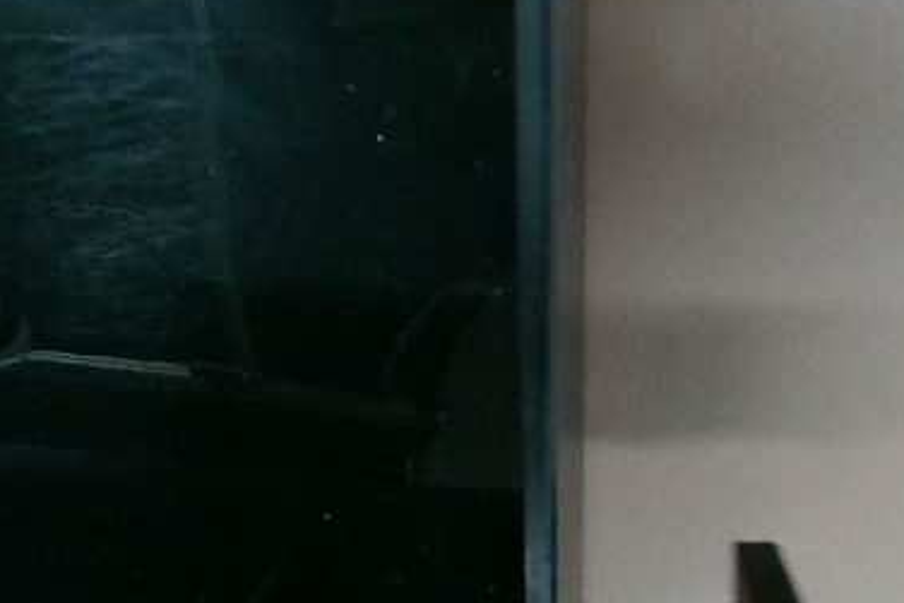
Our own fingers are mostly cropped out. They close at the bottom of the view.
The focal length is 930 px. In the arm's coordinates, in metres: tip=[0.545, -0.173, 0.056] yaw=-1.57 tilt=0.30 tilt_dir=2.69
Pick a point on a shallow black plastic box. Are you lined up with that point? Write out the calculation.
Shallow black plastic box: at (200, 154)
Going straight down, the gripper lands at: (582, 390)
Offset right in the image ≈ -0.084 m
Offset up in the image ≈ 0.059 m
Image right, in the arm's axes = (cos(yaw), sin(yaw)) = (cos(-1.57), sin(-1.57)) = (0.001, -1.000)
Image up, in the arm's axes = (-sin(yaw), cos(yaw)) = (1.000, 0.001)
Move = offset right × image right + offset up × image up = -0.084 × (0.001, -1.000) + 0.059 × (1.000, 0.001) = (0.059, 0.084) m
New position = tip + move = (0.545, -0.173) + (0.059, 0.084) = (0.604, -0.089) m
Distance to move = √(0.059² + 0.084²) = 0.103 m
Lined up (within 0.02 m)? 0.103 ≥ 0.02, so no
